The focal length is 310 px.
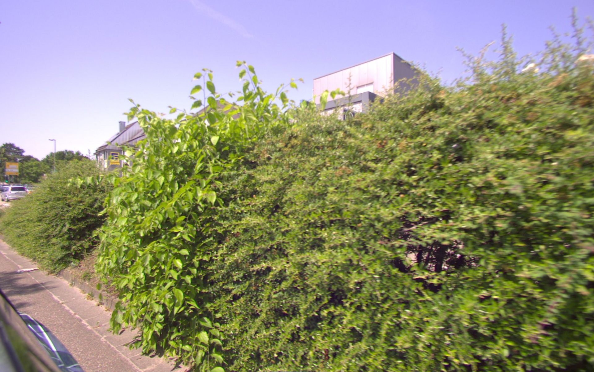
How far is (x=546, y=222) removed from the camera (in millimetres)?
1052

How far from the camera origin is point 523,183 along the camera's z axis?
3.83 ft

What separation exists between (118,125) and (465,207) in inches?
2588

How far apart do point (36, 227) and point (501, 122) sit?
7939mm

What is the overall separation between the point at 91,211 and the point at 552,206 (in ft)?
21.4

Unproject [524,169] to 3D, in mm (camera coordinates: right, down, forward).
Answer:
(853, -54, 1134)

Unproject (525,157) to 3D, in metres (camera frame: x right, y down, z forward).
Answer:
(0.91, -0.11, 1.20)

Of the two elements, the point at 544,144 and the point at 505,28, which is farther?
the point at 505,28

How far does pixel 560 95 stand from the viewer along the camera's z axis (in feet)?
4.34

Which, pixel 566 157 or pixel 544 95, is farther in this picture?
pixel 544 95

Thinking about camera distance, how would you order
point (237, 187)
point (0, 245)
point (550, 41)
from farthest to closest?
point (0, 245), point (237, 187), point (550, 41)

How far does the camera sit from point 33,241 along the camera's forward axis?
6199 millimetres

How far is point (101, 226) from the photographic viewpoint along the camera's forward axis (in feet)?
19.3

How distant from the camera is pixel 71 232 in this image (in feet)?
18.7

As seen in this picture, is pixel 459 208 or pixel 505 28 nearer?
pixel 459 208

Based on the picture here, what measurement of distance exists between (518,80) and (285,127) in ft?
80.3

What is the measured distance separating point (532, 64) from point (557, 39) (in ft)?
0.51

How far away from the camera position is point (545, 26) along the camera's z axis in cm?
157

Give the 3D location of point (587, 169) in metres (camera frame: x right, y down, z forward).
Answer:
(0.98, -0.05, 1.02)

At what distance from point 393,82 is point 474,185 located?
1.30 metres

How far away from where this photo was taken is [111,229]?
21.7 feet

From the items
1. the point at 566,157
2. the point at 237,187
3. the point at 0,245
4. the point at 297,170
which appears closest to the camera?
the point at 566,157

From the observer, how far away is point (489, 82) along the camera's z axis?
152 cm
